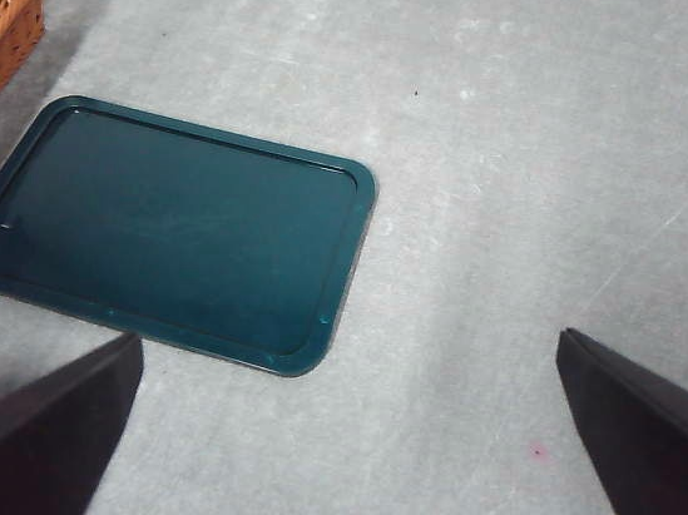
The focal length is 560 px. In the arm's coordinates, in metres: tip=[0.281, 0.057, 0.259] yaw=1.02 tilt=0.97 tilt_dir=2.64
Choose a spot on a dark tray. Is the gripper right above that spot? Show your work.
Dark tray: at (171, 228)
Where the gripper would land: (374, 500)
Offset right in the image ≈ -0.139 m
Offset up in the image ≈ 0.169 m
Image right, in the arm's axes = (cos(yaw), sin(yaw)) = (cos(1.02), sin(1.02)) = (0.523, 0.852)
Image up, in the arm's axes = (-sin(yaw), cos(yaw)) = (-0.852, 0.523)
Move = offset right × image right + offset up × image up = -0.139 × (0.523, 0.852) + 0.169 × (-0.852, 0.523) = (-0.217, -0.030) m
Target = tip + move = (0.281, 0.057) + (-0.217, -0.030) = (0.064, 0.027) m
Length of the move = √((-0.217)² + (-0.030)²) = 0.219 m
Lined up (within 0.02 m)? 0.219 ≥ 0.02, so no
